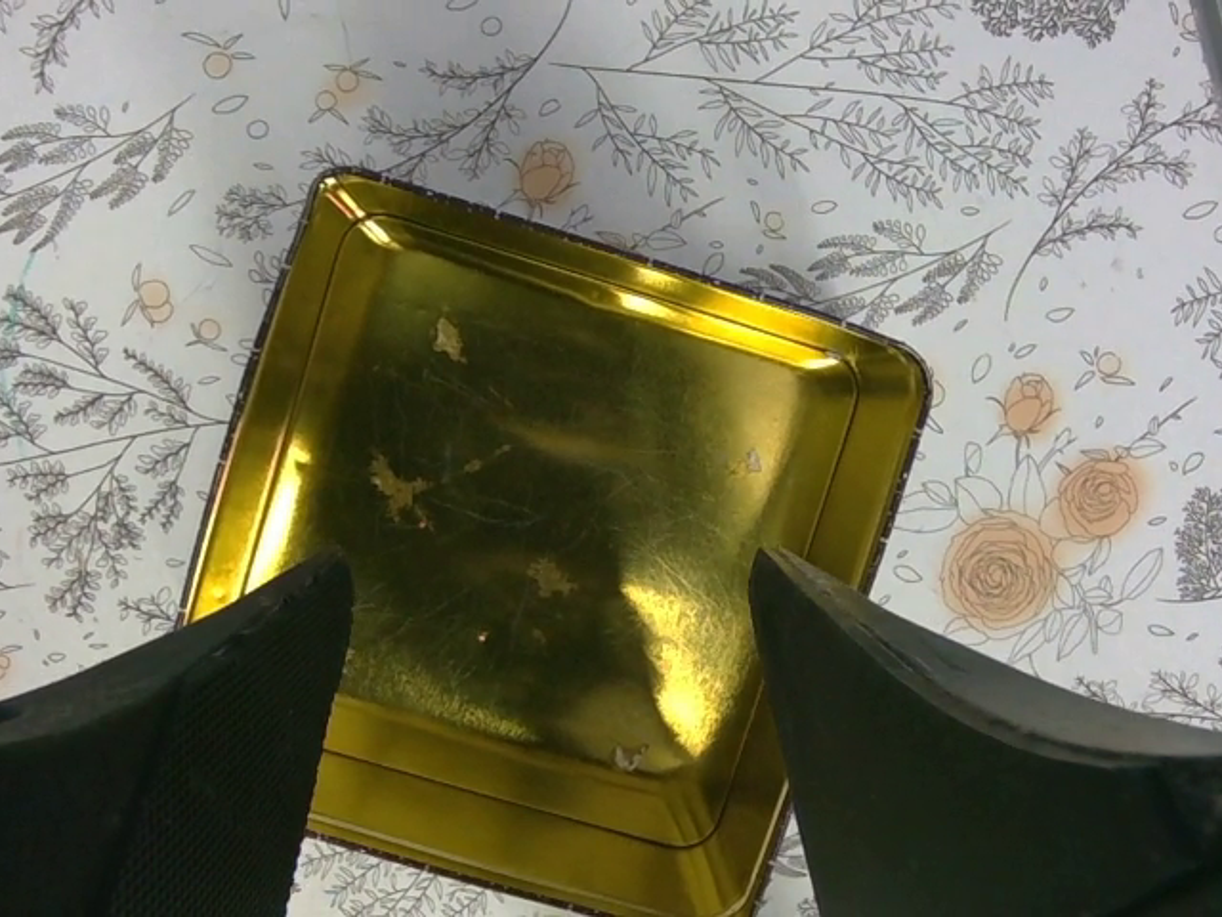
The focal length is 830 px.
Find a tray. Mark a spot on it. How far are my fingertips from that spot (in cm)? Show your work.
Where the fingertips would meet: pixel (553, 569), depth ≈ 14.9 cm
Tray: pixel (547, 421), depth ≈ 26.0 cm
Forward = object depth - fingertip depth = 26.0 - 14.9 = 11.1 cm
Right of the fingertips ≈ -0.3 cm
Down from the fingertips ≈ -3.3 cm
Distance = √(forward² + right² + down²) = √(11.1² + (-0.3)² + (-3.3)²) = 11.6 cm
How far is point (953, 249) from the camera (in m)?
0.263
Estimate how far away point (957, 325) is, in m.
0.265
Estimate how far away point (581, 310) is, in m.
0.257
